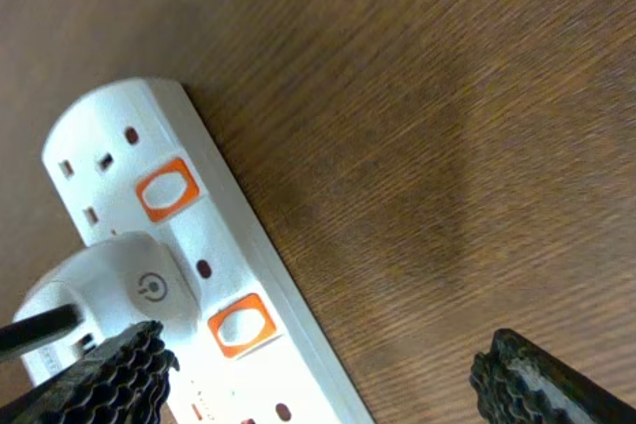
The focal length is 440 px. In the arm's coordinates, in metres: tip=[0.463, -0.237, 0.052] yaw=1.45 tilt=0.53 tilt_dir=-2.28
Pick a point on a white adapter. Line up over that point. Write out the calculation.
White adapter: pixel (179, 266)
Where the gripper would land: (407, 269)
Gap right in the image ≈ -0.072 m
Gap up in the image ≈ -0.002 m
Image right, in the arm's axes = (cos(yaw), sin(yaw)) = (cos(1.45), sin(1.45)) = (0.121, 0.993)
Image up, in the arm's axes = (-sin(yaw), cos(yaw)) = (-0.993, 0.121)
Move = gap right × image right + gap up × image up = -0.072 × (0.121, 0.993) + (-0.002) × (-0.993, 0.121) = (-0.007, -0.072) m
Goal = tip + move = (0.463, -0.237) + (-0.007, -0.072) = (0.456, -0.309) m
Distance to move = √((-0.007)² + (-0.072)²) = 0.072 m
Already lined up (within 0.02 m)? 0.072 ≥ 0.02, so no
